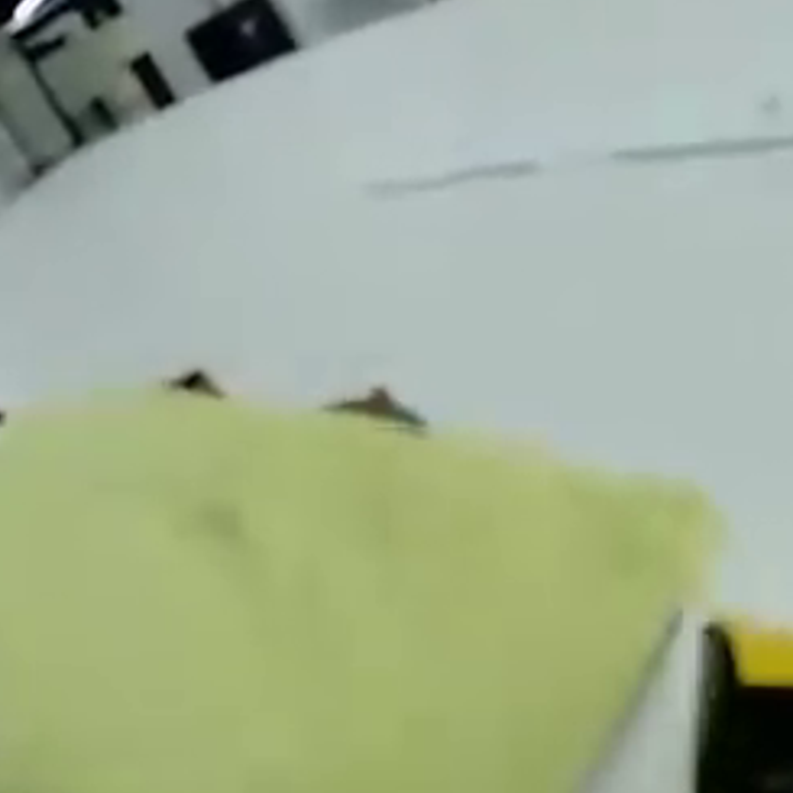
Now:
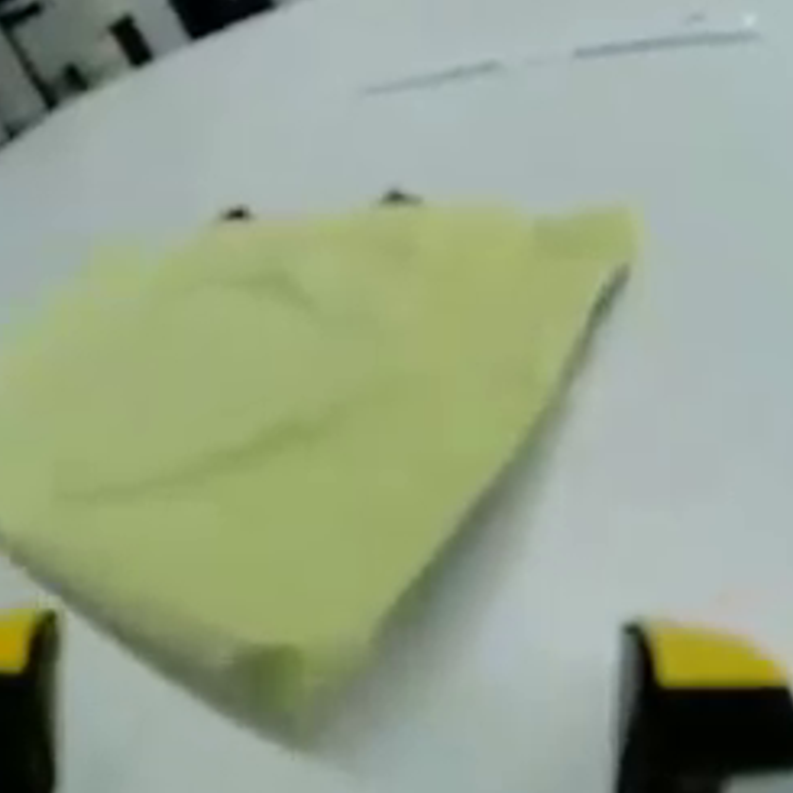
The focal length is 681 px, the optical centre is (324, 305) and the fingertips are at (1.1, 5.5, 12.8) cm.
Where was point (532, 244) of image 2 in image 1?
[572, 521]
